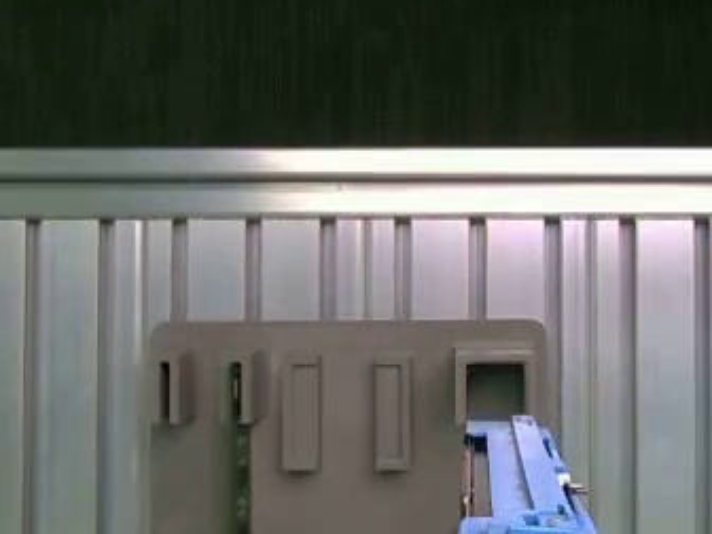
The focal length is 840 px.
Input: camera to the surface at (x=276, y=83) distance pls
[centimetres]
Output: About 126.8 cm.
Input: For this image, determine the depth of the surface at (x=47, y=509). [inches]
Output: About 18.5 in.
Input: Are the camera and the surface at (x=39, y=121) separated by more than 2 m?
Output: No.
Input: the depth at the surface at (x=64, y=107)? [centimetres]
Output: About 131.3 cm.
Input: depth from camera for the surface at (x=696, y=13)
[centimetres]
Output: About 117.6 cm.
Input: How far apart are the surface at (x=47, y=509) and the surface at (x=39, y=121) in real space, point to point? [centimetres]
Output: About 96.7 cm.
